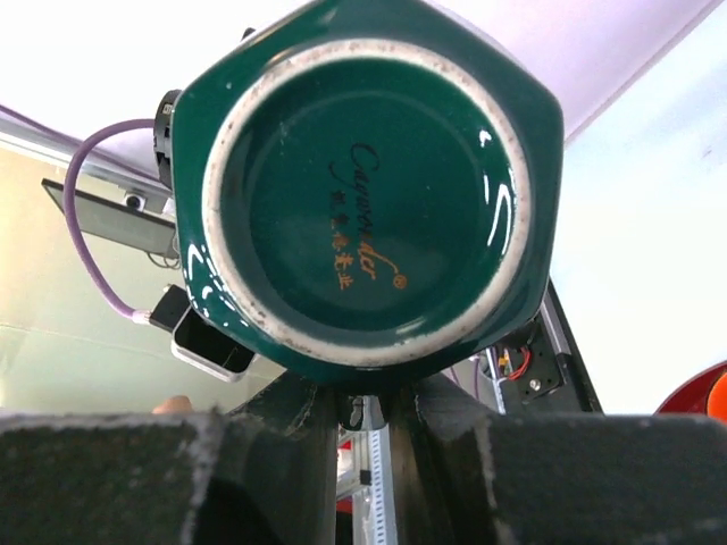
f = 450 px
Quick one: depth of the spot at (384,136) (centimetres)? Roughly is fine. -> 8 centimetres
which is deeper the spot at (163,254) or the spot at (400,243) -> The spot at (163,254)
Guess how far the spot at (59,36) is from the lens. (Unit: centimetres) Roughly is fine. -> 59 centimetres
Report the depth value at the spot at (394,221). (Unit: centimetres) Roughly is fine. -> 8 centimetres
